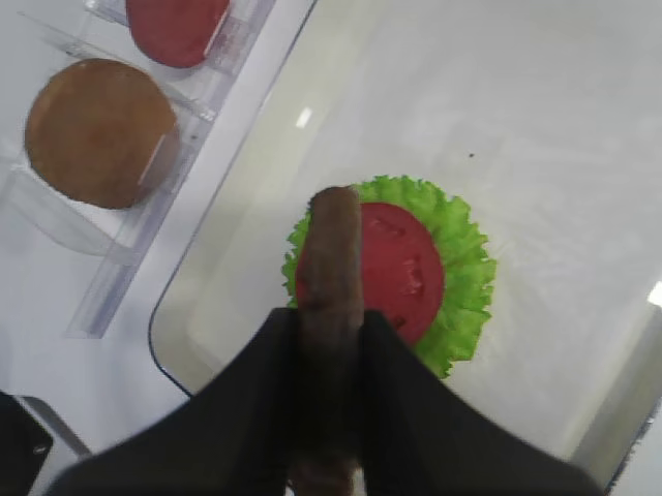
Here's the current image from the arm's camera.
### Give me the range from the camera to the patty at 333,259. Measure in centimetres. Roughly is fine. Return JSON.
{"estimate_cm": 11}

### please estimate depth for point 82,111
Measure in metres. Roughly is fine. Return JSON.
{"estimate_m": 0.30}

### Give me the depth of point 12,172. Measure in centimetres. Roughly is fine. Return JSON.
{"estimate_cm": 45}

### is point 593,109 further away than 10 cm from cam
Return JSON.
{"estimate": true}

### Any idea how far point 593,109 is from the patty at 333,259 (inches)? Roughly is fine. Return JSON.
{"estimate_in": 8}

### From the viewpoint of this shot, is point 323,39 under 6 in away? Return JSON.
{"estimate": false}

